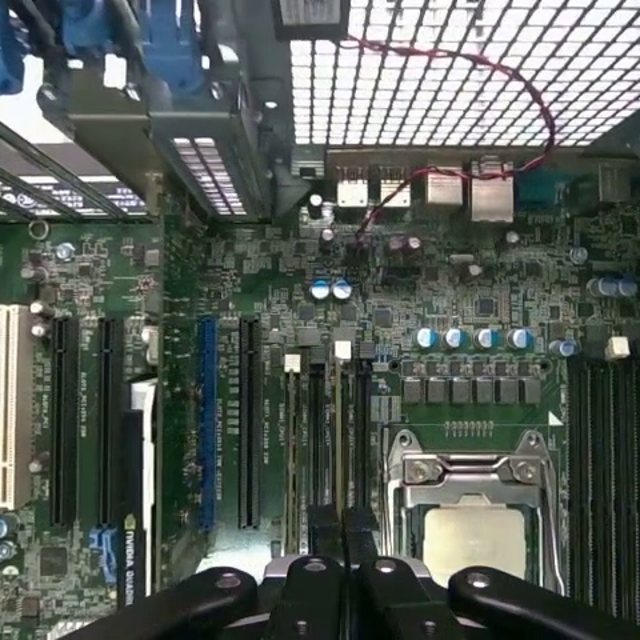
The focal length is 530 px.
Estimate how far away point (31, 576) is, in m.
0.230
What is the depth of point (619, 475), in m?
0.229
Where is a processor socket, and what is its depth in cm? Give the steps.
Position in the image: (468, 535)
Endpoints: (383, 511), (556, 511)
Span in the image = 556 − 383 = 173 px
Physical span ≈ 7.5 cm
Distance = focal length × physical span / span in the image = 530 × 7.5 / 173 = 23.0 cm
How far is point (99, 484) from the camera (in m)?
0.231
